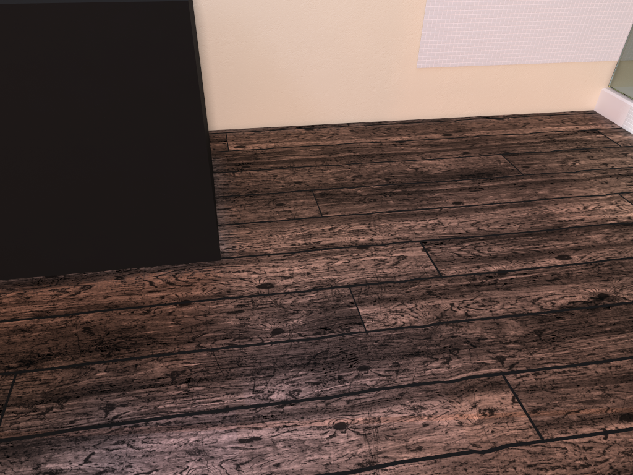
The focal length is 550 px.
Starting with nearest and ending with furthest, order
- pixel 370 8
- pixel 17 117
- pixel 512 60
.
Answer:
1. pixel 17 117
2. pixel 370 8
3. pixel 512 60

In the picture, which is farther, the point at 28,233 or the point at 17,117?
the point at 28,233

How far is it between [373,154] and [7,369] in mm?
1662

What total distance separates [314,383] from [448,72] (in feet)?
6.24

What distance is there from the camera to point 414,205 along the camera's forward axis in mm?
2096

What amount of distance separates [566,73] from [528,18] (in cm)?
40

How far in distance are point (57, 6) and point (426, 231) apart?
129cm

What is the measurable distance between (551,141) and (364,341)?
1681 millimetres

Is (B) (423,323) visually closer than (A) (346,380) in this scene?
No

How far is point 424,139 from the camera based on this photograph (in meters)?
2.60

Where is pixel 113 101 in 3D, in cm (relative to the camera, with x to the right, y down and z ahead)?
(-51, -40, 138)

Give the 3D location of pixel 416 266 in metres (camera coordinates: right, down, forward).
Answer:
(0.33, 0.02, 1.78)

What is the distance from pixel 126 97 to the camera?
1381 mm

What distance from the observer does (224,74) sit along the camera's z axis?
2.49m

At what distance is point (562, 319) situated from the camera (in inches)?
62.3

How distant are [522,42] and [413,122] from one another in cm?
63

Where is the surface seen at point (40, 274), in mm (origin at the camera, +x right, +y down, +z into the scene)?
(-852, 48, 1690)

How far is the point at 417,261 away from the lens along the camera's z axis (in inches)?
70.8

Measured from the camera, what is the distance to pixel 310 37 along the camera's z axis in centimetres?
246

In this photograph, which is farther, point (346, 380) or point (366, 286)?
point (366, 286)

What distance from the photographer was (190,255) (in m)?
1.74

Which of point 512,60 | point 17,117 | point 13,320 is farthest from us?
point 512,60

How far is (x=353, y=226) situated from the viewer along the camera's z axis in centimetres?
196
